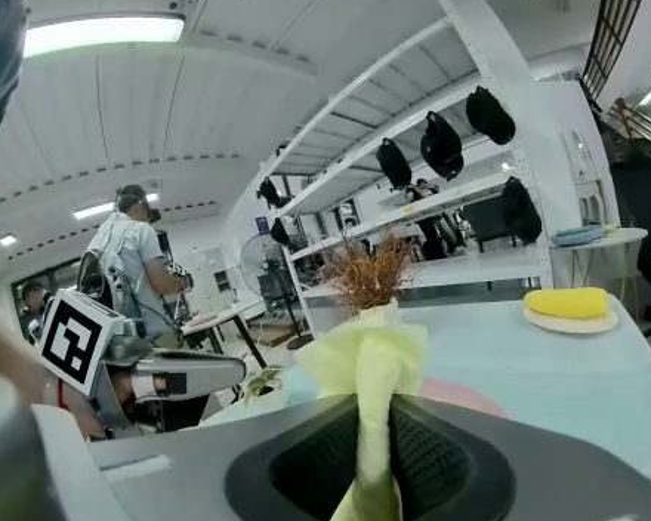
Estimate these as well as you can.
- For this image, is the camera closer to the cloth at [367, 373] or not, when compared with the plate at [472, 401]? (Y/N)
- Y
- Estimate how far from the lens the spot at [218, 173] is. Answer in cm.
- ~352.1 cm
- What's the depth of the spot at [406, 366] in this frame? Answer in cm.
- ~9.3 cm
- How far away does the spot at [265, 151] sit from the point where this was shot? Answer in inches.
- ~122.8 in
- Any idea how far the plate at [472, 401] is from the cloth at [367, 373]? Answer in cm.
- ~17.6 cm
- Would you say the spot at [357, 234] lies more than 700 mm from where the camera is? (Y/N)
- Y
